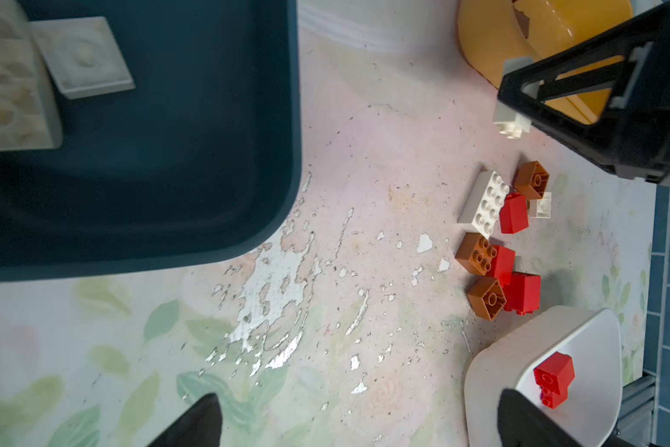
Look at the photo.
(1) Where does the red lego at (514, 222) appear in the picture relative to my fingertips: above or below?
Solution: Above.
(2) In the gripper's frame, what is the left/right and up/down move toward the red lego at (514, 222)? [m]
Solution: 0.181 to the right, then 0.057 down
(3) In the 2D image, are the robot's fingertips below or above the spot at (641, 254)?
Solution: Below.
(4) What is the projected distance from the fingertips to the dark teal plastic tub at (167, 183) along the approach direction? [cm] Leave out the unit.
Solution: 11.1
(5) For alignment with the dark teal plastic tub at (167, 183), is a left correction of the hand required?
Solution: Yes.
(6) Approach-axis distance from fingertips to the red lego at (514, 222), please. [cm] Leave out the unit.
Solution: 24.3
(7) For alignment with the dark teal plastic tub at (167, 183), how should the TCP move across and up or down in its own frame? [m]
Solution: 0.120 to the left, then 0.031 up
